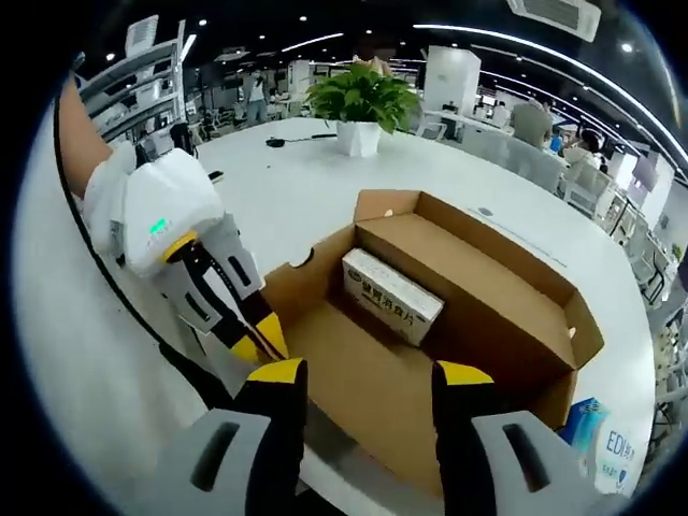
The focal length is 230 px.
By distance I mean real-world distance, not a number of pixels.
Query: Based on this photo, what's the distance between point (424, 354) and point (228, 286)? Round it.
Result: approximately 21 cm
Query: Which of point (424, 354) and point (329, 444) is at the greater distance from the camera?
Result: point (424, 354)
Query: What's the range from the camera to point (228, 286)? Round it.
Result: approximately 15 cm
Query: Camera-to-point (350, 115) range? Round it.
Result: approximately 58 cm
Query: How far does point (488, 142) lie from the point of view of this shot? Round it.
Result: approximately 105 cm
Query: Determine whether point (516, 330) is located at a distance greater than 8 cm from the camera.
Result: yes
